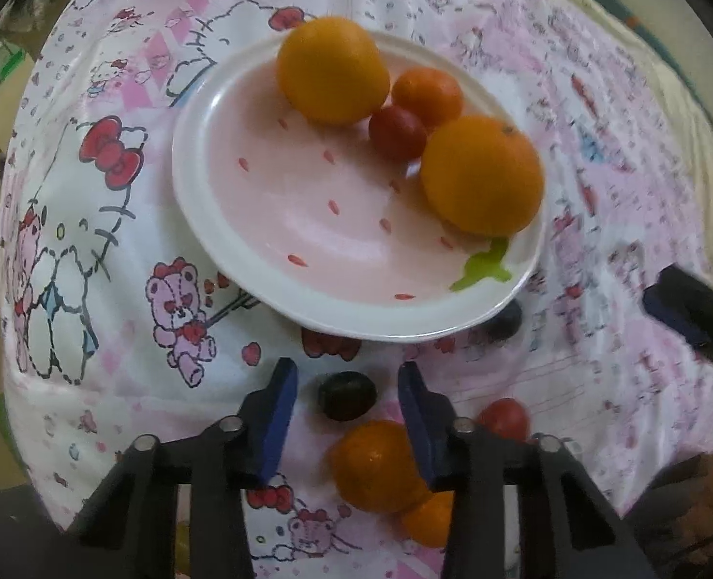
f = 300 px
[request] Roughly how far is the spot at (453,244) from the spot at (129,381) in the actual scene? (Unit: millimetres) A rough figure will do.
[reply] around 167 mm
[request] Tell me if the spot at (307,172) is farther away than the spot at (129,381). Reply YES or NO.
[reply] YES
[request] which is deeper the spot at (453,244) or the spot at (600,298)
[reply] the spot at (600,298)
